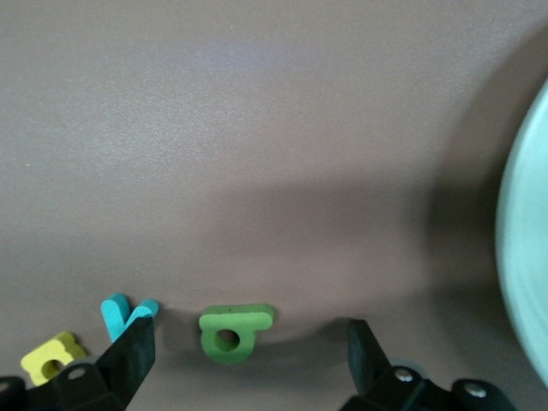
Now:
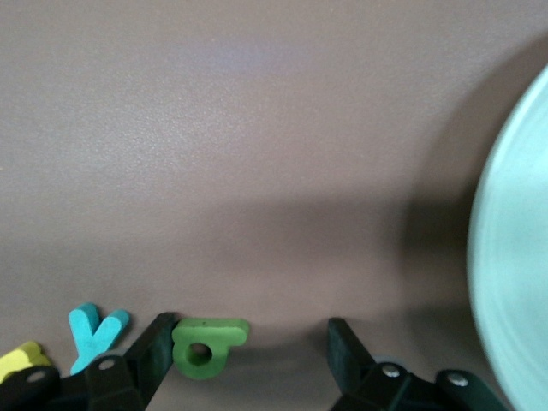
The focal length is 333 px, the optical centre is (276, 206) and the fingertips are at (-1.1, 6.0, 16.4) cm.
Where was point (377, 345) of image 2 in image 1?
[402, 330]
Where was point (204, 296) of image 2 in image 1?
[230, 284]
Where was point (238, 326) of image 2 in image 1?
[264, 311]
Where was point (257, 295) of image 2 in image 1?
[282, 281]
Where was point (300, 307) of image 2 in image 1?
[326, 292]
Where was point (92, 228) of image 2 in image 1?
[118, 220]
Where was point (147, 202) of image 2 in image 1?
[172, 193]
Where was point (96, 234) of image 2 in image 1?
[123, 226]
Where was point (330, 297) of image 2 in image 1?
[357, 281]
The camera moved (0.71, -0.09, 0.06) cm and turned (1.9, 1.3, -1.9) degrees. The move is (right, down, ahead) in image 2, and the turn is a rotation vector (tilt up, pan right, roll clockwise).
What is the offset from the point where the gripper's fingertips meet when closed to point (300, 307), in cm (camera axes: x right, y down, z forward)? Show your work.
Match in image 1: (326, 292)
Lens distortion: small
Without the rotation = (326, 292) rotated by (-1.9, -1.3, 1.9) degrees = (316, 305)
Parallax in x = 316 − 300 = 16 px
Pixels from centre = 316 − 276 = 40 px
Depth = (focal length × move right − pixels from centre × move ahead) ÷ parallax = (333 × 0.71 − 40 × 0.06) ÷ 16 = (236.43 − 2.4) ÷ 16 = 234.03 ÷ 16 = 14.6 cm
Right of the camera = (x − centre x) × depth ÷ focal length = (300 − 276) × 14.6 ÷ 333 = 1.1 cm
Down from the camera = (y − centre y) × depth ÷ focal length = (307 − 206) × 14.6 ÷ 333 = 4.4 cm
Offset = (right, down, depth) − fingertips = (1.1, 4.4, 14.6) − (-1.1, 6.0, 16.4) = (2.2, -1.6, -1.8) cm
Would closing now pinch that exact spot? maybe
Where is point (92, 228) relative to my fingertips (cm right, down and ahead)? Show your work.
Match in image 1: (118, 220)
Lens distortion: small
Without the rotation = (118, 220) rotated by (-1.9, -1.3, 1.9) degrees = (108, 226)
Parallax in x = 108 − 92 = 16 px
Pixels from centre = 108 − 276 = -168 px
Depth = (focal length × move right − pixels from centre × move ahead) ÷ parallax = (333 × 0.71 − (-168) × 0.06) ÷ 16 = (236.43 − (-10.08)) ÷ 16 = 246.51 ÷ 16 = 15.4 cm
Right of the camera = (x − centre x) × depth ÷ focal length = (92 − 276) × 15.4 ÷ 333 = -8.5 cm
Down from the camera = (y − centre y) × depth ÷ focal length = (228 − 206) × 15.4 ÷ 333 = 1.0 cm
Offset = (right, down, depth) − fingertips = (-8.5, 1.0, 15.4) − (-1.1, 6.0, 16.4) = (-7.4, -5.0, -1.0) cm
Would closing now pinch that exact spot? no
